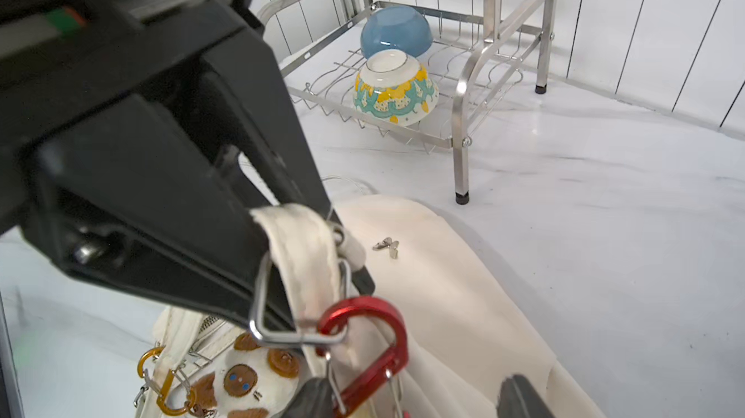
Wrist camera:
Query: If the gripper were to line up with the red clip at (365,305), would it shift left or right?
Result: Left
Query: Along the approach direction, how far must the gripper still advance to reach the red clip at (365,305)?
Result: Approximately 9 millimetres
